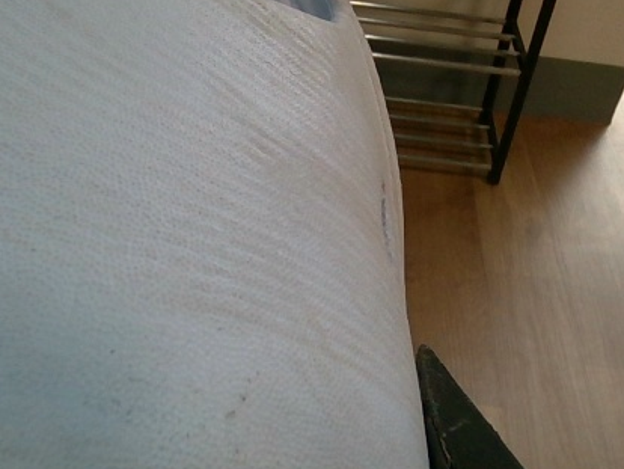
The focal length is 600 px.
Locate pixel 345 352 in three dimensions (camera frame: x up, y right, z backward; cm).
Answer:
(-1.3, 0.4, -6.9)

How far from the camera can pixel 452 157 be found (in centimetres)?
96.1

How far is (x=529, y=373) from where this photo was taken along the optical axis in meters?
0.668

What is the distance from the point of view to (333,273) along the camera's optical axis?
0.071 meters

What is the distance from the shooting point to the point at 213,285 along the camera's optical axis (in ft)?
0.206

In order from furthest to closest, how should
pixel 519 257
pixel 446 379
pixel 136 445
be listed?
pixel 519 257, pixel 446 379, pixel 136 445

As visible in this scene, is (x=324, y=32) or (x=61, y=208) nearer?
(x=61, y=208)

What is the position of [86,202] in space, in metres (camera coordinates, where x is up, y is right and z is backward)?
(0.003, -0.023, -0.062)

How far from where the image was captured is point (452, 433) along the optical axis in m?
0.071

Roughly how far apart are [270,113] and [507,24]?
1.028 metres

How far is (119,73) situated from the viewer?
69 mm

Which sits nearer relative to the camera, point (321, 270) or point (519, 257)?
point (321, 270)

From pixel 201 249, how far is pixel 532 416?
64.6 cm

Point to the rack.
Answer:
(531,30)

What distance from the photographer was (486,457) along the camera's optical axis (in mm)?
69

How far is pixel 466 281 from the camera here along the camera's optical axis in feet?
2.513
